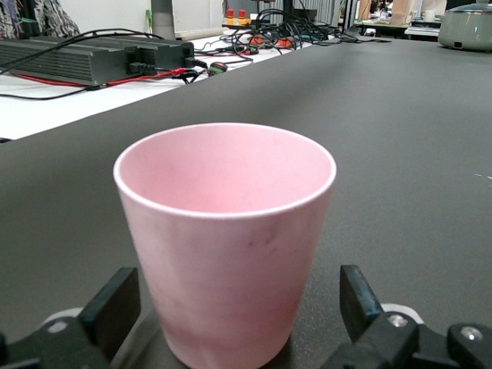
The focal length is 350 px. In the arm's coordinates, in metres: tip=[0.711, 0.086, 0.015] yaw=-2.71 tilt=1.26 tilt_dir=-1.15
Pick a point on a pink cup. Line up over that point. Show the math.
Pink cup: pixel (225, 199)
Going straight down, the gripper lands at: (241, 303)
Offset right in the image ≈ -0.007 m
Offset up in the image ≈ 0.013 m
Image right, in the arm's axes = (cos(yaw), sin(yaw)) = (cos(-2.71), sin(-2.71)) = (-0.908, -0.418)
Image up, in the arm's axes = (-sin(yaw), cos(yaw)) = (0.418, -0.908)
Move = offset right * image right + offset up * image up = -0.007 * (-0.908, -0.418) + 0.013 * (0.418, -0.908) = (0.012, -0.009) m
New position = tip + move = (0.711, 0.086) + (0.012, -0.009) = (0.723, 0.077) m
Length of the move = sqrt(0.012^2 + (-0.009)^2) = 0.015 m
Lined up before moving (within 0.02 m)? 0.015 < 0.02, so yes
